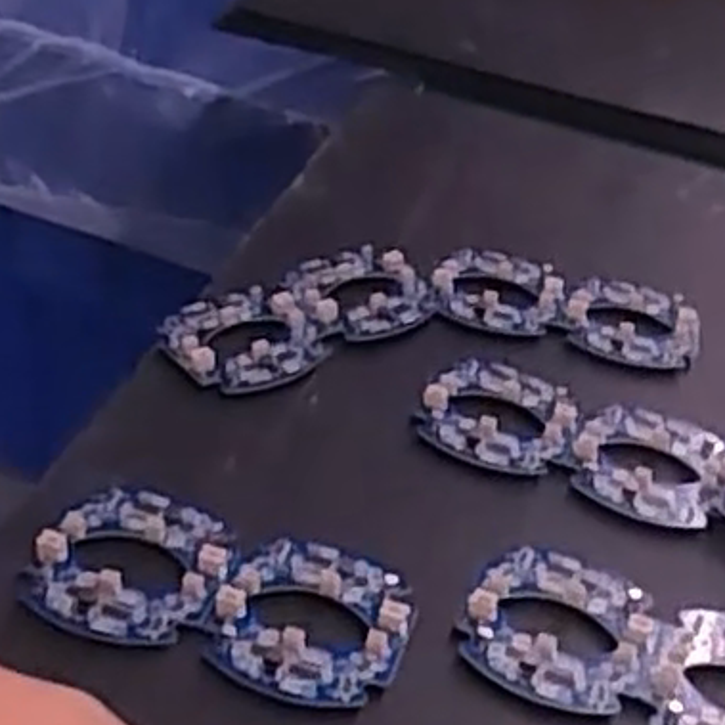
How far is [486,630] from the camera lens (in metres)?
0.445

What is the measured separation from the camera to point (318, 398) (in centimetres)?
54.3

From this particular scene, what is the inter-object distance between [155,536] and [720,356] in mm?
293

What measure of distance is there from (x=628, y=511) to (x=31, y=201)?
78.3 centimetres

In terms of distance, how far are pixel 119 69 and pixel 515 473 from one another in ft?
2.429

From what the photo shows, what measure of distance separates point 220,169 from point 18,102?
7.56 inches

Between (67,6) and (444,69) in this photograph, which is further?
(67,6)

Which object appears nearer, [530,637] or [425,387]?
[530,637]

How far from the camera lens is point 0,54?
46.02 inches

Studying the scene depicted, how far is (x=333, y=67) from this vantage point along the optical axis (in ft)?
4.749

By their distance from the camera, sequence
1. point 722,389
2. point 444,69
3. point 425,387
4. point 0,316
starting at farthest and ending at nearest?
point 0,316
point 444,69
point 722,389
point 425,387

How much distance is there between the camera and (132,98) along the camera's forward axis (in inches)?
44.42

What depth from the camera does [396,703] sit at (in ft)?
1.388

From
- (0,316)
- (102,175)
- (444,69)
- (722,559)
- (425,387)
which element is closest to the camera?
(722,559)

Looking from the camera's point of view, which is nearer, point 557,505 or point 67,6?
point 557,505

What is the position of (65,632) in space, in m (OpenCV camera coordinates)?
(-0.095, 0.086, 0.433)

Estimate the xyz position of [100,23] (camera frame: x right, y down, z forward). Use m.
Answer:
(-0.290, -0.374, 1.410)

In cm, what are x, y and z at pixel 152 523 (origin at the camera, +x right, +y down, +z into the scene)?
(-7.4, 5.6, 46.8)

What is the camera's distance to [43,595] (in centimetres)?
44.0

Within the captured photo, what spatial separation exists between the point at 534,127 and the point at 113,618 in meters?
0.453

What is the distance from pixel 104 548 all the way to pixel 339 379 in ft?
0.441

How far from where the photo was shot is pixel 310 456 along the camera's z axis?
1.698 feet

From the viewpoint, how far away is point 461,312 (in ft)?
1.950
